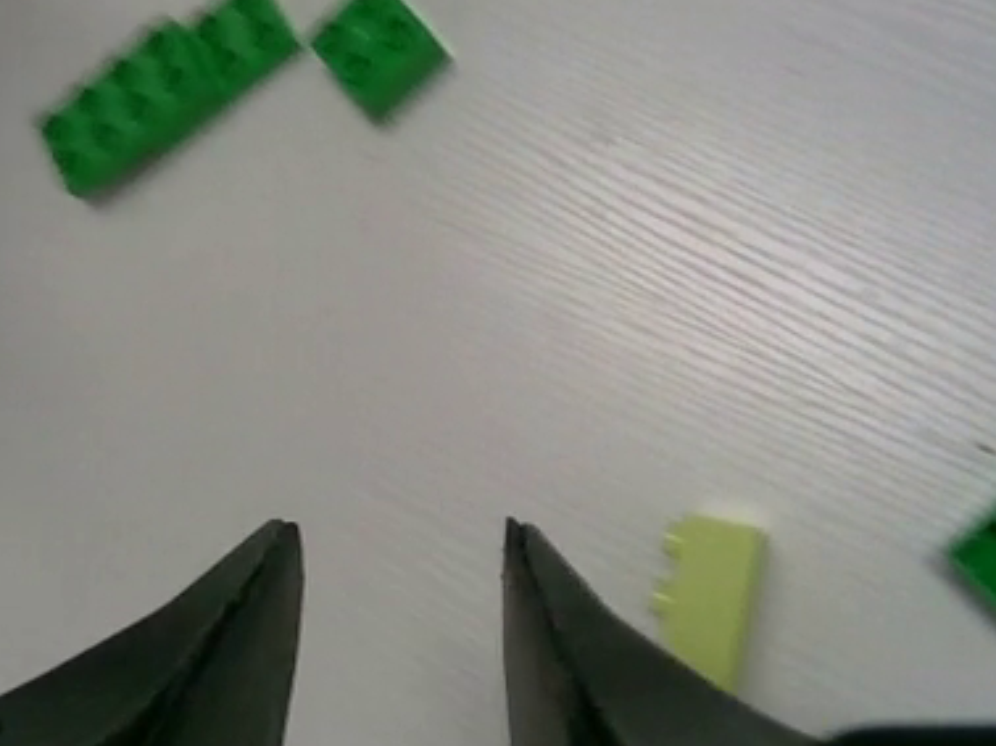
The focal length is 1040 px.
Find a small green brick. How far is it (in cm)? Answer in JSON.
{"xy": [380, 54], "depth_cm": 32.2}
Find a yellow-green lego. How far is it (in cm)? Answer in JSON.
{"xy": [702, 602], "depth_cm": 26.6}
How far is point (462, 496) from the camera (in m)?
0.321
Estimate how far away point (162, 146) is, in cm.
36.0
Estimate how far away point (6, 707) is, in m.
0.084
